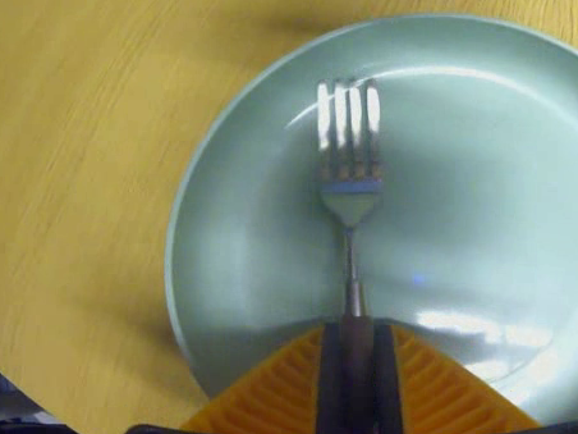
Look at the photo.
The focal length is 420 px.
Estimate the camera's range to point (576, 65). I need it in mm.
127

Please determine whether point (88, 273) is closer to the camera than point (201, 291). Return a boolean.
False

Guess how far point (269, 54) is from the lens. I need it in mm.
194

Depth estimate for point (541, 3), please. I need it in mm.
167

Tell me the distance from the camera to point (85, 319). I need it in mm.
193

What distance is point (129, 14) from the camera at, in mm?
225

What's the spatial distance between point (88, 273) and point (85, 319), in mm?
28

